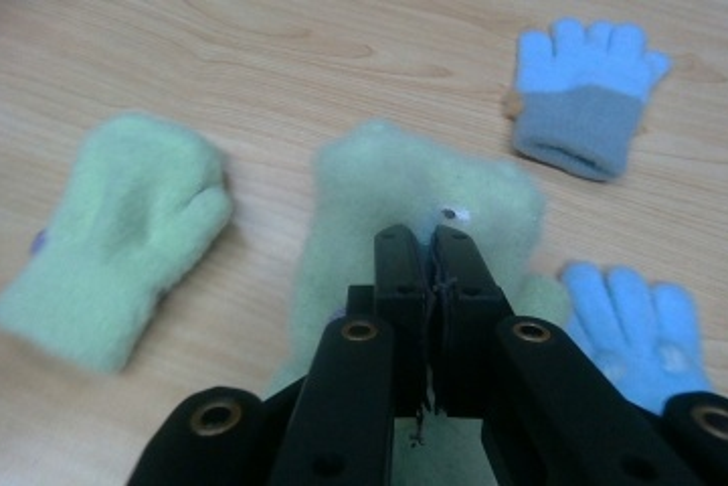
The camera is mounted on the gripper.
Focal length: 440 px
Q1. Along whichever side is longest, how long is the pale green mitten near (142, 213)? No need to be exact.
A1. I'd guess 11 cm.

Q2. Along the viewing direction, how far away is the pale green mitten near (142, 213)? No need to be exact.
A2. Roughly 19 cm from the viewpoint.

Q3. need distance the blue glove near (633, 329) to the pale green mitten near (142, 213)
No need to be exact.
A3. Best guess: 21 cm.

